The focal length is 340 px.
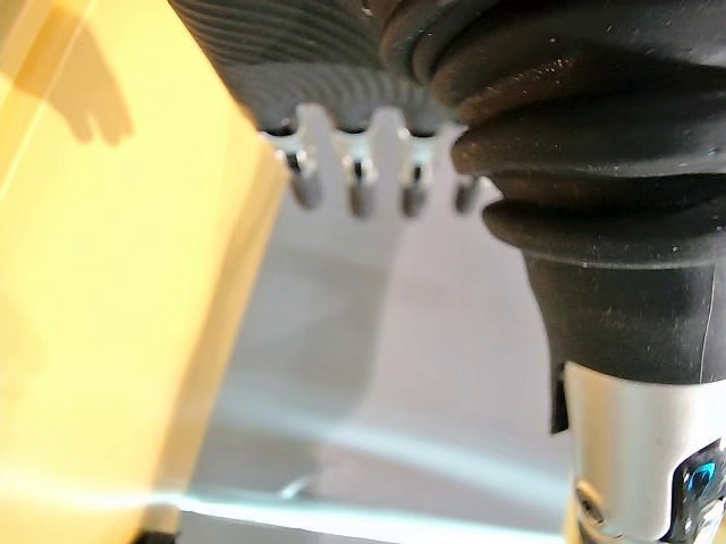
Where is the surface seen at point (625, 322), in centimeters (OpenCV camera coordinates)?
(6.5, 1.0, 9.1)

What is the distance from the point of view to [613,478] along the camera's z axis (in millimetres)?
148

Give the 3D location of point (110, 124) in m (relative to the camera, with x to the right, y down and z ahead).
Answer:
(-0.125, -0.075, 0.161)

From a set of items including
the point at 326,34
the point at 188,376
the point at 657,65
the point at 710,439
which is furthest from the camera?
the point at 188,376

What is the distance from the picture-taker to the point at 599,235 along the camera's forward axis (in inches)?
2.72

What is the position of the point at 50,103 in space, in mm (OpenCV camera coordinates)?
(-119, -65, 124)

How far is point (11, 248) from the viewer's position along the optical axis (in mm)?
124

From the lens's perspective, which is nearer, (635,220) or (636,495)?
(635,220)

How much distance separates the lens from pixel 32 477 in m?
0.171

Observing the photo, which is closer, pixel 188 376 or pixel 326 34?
pixel 326 34

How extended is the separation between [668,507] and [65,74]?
291 millimetres

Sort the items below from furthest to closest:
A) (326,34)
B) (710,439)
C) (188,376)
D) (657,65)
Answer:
(188,376), (710,439), (326,34), (657,65)

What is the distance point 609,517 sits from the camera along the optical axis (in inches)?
6.14

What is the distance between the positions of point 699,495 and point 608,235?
15.1 cm

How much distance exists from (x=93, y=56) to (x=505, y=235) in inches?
6.97

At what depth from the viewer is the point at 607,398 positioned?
13.3cm

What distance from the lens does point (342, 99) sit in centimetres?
12.8

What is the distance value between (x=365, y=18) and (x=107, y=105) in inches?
5.33

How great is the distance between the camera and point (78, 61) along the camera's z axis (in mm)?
132

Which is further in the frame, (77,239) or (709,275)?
(77,239)

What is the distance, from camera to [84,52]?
13.3 centimetres

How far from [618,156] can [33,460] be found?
0.262 meters

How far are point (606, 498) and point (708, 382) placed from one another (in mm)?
72
